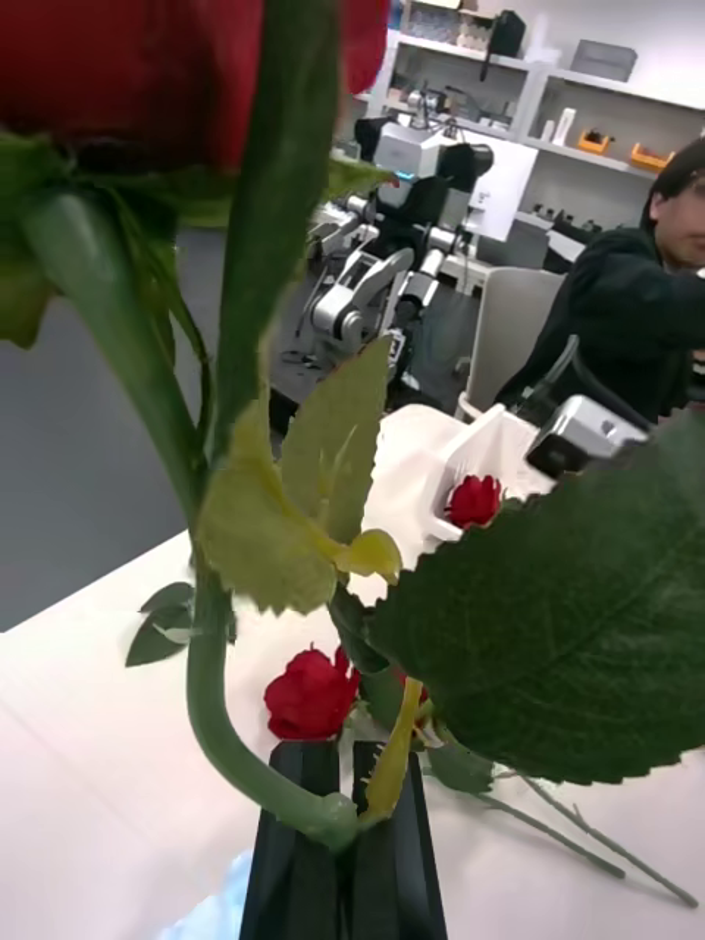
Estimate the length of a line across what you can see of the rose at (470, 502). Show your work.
Real size ≈ 6.6 cm
Opposite edges: (448, 502), (498, 502)
Size in pixels = 498 - 448 = 50 px
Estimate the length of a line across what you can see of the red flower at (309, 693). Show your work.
Real size ≈ 7.2 cm
Opposite edges: (265, 693), (356, 693)
Size in pixels = 356 - 265 = 91 px
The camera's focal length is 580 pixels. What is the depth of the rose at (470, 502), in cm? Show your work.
Distance from the camera = focal length * real size / size in pixels = 580 * 6.6 / 50 = 76.6 cm
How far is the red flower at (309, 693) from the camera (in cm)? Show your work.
Distance from the camera = focal length * real size / size in pixels = 580 * 7.2 / 91 = 45.9 cm
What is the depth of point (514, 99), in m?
3.985
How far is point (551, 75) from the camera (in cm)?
384.3
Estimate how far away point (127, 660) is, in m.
0.499
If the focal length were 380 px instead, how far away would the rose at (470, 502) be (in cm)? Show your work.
Distance from the camera = focal length * real size / size in pixels = 380 * 6.6 / 50 = 50.2 cm
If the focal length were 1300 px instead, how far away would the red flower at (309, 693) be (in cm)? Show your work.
Distance from the camera = focal length * real size / size in pixels = 1300 * 7.2 / 91 = 102.9 cm
